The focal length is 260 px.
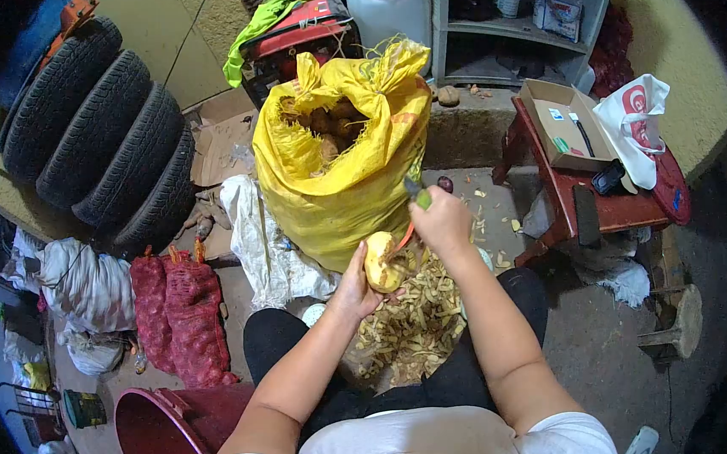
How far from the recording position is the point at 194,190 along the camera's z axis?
3.191ft

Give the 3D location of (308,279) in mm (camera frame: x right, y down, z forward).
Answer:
(-176, 168, 815)

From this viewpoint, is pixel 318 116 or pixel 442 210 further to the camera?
pixel 318 116

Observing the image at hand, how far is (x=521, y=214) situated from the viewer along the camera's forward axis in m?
0.899

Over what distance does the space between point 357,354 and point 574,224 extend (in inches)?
29.62

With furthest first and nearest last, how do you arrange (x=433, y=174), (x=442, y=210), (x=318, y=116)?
1. (x=433, y=174)
2. (x=318, y=116)
3. (x=442, y=210)

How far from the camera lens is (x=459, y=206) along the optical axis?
0.343 metres

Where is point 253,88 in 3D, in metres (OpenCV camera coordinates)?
(-0.318, -0.409, 0.637)

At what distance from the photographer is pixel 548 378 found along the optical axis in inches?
8.52

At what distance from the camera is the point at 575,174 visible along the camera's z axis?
489mm

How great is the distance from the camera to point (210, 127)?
112.6 cm

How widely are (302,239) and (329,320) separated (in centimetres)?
32.5

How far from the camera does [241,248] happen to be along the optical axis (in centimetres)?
69.8

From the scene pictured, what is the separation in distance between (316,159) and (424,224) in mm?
367

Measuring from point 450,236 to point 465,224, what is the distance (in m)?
0.031

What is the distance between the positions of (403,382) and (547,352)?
1.794ft

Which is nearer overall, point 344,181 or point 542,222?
point 344,181

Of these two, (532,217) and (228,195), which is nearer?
(228,195)

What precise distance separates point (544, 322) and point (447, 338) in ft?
1.286

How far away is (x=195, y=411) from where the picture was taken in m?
0.363

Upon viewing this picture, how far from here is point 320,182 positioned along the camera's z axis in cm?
53.7

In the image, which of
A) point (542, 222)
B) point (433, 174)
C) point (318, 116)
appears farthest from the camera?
point (433, 174)

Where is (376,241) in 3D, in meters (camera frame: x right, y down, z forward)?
(0.020, 0.022, 0.404)
